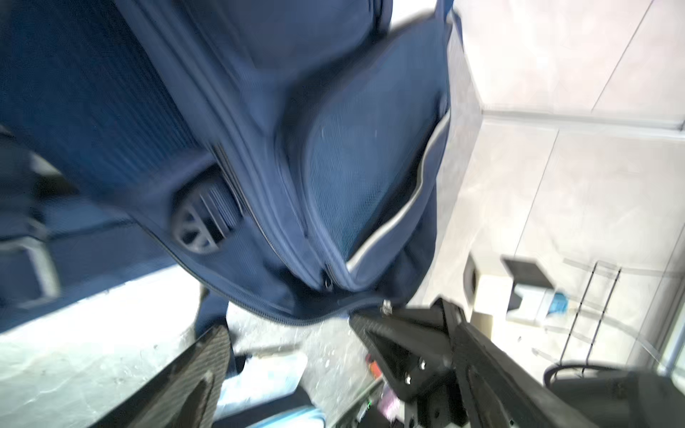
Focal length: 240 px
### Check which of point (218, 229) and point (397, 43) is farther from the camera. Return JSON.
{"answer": "point (397, 43)"}

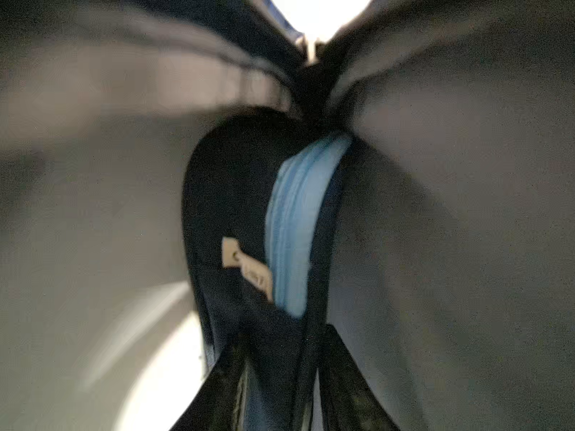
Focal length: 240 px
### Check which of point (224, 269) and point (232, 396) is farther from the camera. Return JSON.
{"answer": "point (224, 269)"}

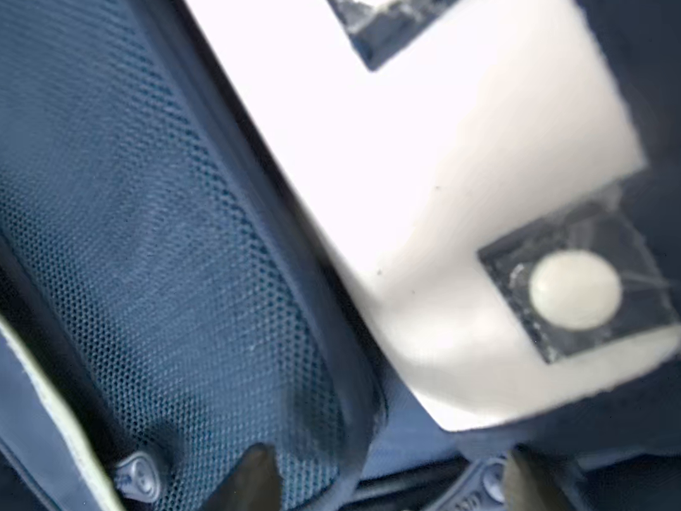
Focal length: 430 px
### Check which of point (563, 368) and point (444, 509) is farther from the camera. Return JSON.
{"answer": "point (444, 509)"}

